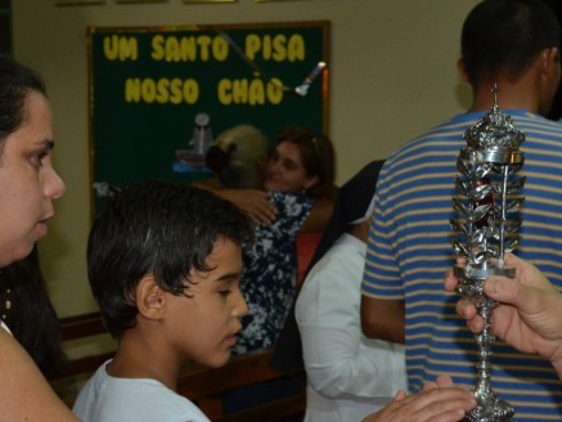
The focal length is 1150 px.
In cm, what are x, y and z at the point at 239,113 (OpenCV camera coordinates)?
(-25, -58, 689)

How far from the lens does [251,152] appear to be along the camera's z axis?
5135 millimetres

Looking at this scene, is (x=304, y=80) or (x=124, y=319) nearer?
(x=124, y=319)

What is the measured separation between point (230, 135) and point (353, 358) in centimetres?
193

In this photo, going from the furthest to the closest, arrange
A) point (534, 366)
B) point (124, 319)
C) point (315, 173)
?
point (315, 173), point (534, 366), point (124, 319)

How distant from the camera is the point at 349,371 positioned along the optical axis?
345cm

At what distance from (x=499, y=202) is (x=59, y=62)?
599 centimetres

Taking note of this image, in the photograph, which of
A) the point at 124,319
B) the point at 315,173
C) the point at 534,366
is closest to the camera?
the point at 124,319

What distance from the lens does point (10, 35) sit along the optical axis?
7.71 metres

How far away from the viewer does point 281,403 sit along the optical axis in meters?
4.56

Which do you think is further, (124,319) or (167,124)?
(167,124)

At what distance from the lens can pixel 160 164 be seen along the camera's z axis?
23.6 feet

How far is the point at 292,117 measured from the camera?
6.72 meters

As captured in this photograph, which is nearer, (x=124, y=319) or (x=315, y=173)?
(x=124, y=319)

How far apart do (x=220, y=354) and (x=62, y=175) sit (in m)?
5.58

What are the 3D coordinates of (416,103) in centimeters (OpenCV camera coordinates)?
(75, -59, 639)

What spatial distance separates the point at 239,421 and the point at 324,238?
99 centimetres

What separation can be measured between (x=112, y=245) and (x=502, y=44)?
122 centimetres

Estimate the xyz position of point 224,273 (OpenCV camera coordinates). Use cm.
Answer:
(-10, 11, 205)

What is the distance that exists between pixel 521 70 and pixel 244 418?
2.02m

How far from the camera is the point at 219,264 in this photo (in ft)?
6.67

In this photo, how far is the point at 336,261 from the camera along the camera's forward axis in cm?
350

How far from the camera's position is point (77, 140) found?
751 cm
